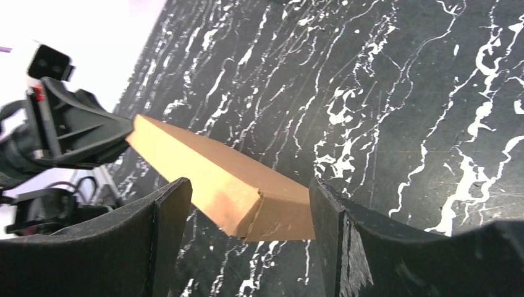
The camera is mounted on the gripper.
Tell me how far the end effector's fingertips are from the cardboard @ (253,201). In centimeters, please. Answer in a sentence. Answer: The distance from the fingertips to the cardboard is 1.4 cm.
